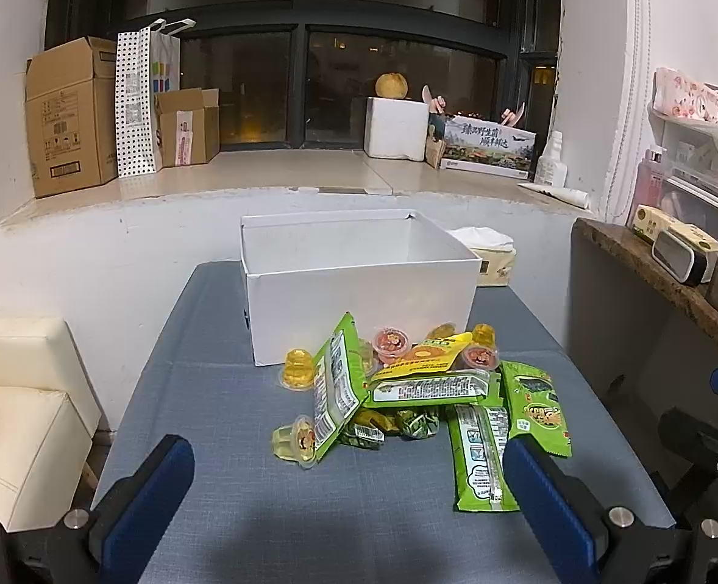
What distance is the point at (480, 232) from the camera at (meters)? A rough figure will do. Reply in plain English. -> In this image, the depth of the point at (480, 232) is roughly 0.61 metres.
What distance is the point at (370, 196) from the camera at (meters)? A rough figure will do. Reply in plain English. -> In this image, the depth of the point at (370, 196) is roughly 0.69 metres.
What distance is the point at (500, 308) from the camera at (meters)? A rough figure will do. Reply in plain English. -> In this image, the depth of the point at (500, 308) is roughly 0.59 metres.
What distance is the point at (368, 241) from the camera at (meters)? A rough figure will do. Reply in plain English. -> In this image, the depth of the point at (368, 241) is roughly 0.61 metres.
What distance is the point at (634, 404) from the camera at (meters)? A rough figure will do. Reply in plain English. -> In this image, the depth of the point at (634, 404) is roughly 1.17 metres.
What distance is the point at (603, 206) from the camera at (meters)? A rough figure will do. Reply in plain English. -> In this image, the depth of the point at (603, 206) is roughly 0.78 metres.
